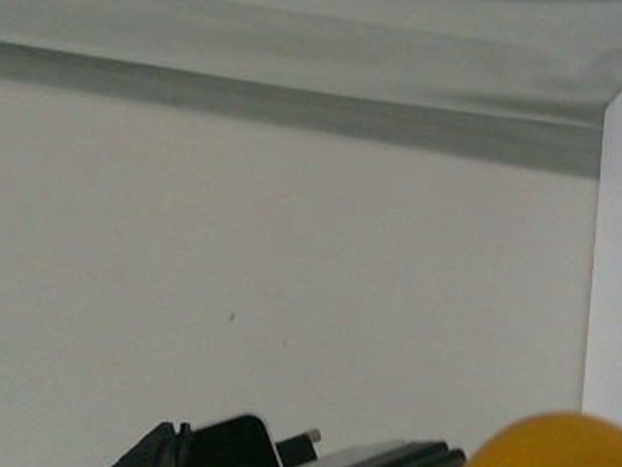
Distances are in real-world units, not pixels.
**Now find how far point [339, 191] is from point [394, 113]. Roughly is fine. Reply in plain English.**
Around 12 cm.

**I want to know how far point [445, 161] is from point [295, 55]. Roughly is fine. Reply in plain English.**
~22 cm

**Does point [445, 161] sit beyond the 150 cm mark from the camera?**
no

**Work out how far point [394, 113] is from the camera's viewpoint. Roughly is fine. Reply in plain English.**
The depth is 83 cm.

